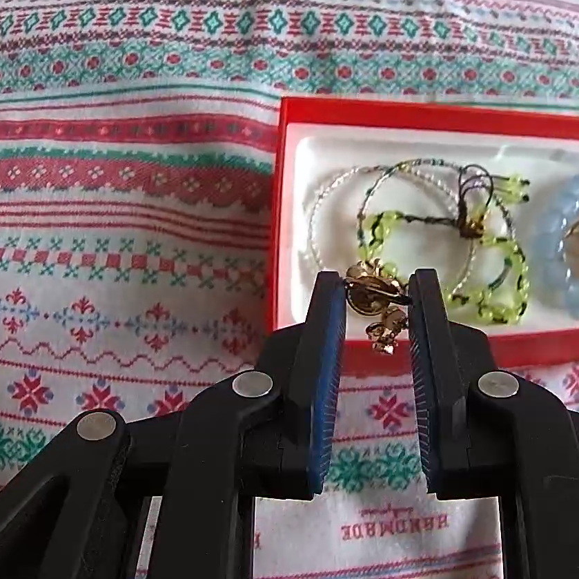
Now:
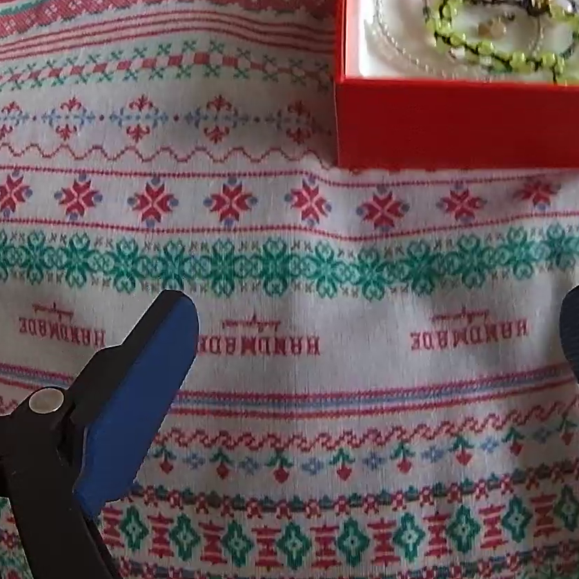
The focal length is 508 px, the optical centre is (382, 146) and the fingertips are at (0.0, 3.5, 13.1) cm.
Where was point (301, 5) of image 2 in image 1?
[237, 198]
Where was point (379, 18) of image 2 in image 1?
[312, 244]
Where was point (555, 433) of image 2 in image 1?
out of view
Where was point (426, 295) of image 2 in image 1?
[355, 493]
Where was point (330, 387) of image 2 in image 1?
[271, 573]
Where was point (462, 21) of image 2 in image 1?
[394, 242]
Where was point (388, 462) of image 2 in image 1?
out of view
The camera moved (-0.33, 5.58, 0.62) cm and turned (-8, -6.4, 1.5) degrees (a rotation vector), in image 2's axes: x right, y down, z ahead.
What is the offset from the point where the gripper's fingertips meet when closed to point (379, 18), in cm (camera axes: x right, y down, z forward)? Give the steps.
Match in image 1: (312, 244)
Lens distortion: small
Without the rotation = (312, 244) rotated by (8, 6.4, -1.5) degrees = (372, 172)
Shift in y = 172 − 18 = 154 px
Pixels from centre = 172 − 146 = 26 px
Depth = (focal length × move down − pixels from centre × move ahead) ÷ shift = (508 × 5.58 − 26 × 0.62) ÷ 154 = (2834.64 − 16.12) ÷ 154 = 2818.52 ÷ 154 = 18.3 cm
Right of the camera = (x − centre x) × depth ÷ focal length = (379 − 382) × 18.3 ÷ 508 = -0.1 cm
Down from the camera = (y − centre y) × depth ÷ focal length = (18 − 146) × 18.3 ÷ 508 = -4.6 cm
From the fingertips = (right, down, depth) − fingertips = (-0.1, -4.6, 18.3) − (0.0, 3.5, 13.1) = (-0.1, -8.1, 5.2) cm
Is that point where the fingertips would close? no
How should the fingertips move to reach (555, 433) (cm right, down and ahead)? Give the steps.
Match in image 1: out of view, so can't triangulate
Estimated depth ≈ 14.2 cm
Right of the camera ≈ 5.8 cm
Down from the camera ≈ 9.5 cm
From the fingertips = (right, down, depth) − fingertips = (5.8, 9.5, 14.2) − (0.0, 3.5, 13.1) = (5.8, 6.0, 1.1) cm
Is that point where the fingertips would close? no
